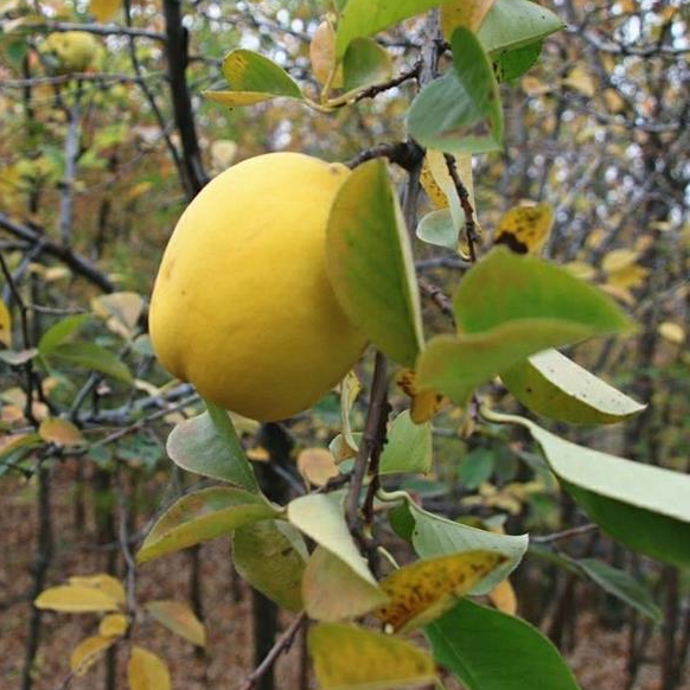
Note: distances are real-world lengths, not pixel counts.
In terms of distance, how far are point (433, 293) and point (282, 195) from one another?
0.08 metres

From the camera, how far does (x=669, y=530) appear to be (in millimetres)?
302

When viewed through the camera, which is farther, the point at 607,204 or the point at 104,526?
the point at 104,526

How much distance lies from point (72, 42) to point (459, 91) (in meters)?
2.10

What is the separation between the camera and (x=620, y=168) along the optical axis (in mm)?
3525

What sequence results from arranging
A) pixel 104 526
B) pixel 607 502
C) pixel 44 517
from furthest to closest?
pixel 104 526
pixel 44 517
pixel 607 502

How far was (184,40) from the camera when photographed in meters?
1.48

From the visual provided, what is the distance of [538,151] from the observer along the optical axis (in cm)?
315

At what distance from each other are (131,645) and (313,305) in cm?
112

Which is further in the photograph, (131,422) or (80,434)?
(131,422)

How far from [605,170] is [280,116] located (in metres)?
1.64

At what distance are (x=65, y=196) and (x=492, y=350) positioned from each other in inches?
87.6

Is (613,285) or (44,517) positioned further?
(44,517)

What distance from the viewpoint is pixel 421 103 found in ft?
1.22

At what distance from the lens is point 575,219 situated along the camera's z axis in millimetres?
3682

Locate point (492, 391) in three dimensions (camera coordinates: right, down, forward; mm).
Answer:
(429, 134, 2518)

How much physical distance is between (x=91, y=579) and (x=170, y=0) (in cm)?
101

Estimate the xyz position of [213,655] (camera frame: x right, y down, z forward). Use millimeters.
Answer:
(-746, 1755, 4930)

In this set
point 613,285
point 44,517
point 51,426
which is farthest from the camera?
point 44,517

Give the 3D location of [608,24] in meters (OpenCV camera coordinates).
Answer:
(0.83, -1.01, 2.66)

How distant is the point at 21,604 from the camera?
203 inches

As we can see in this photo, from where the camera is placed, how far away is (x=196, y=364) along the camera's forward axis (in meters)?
0.41

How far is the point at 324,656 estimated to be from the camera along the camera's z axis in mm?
308
